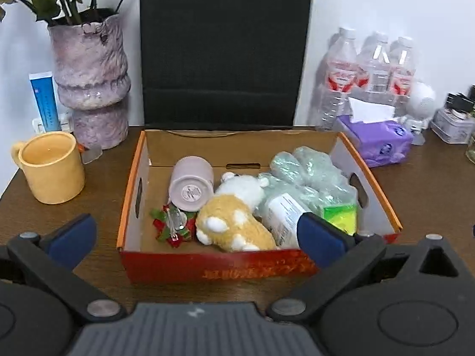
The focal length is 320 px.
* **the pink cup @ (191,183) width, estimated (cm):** 5
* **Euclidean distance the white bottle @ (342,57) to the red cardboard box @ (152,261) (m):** 0.48
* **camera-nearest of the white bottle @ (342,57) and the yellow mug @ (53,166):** yellow mug
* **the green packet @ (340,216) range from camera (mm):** 361
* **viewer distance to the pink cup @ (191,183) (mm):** 384
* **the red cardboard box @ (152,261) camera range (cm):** 31
